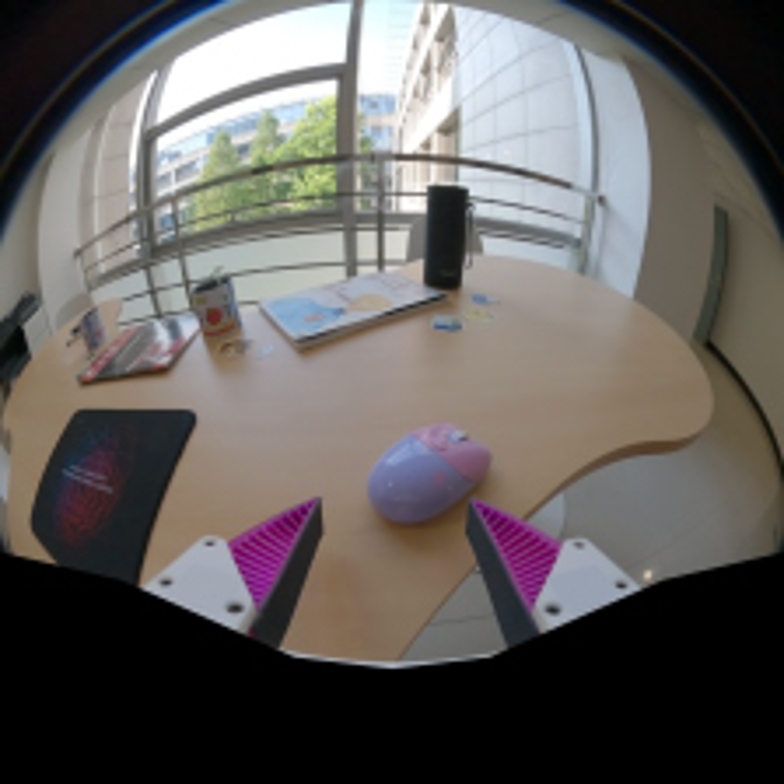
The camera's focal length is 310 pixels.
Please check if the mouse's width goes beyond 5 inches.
No.
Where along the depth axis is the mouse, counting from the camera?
7.9 inches.
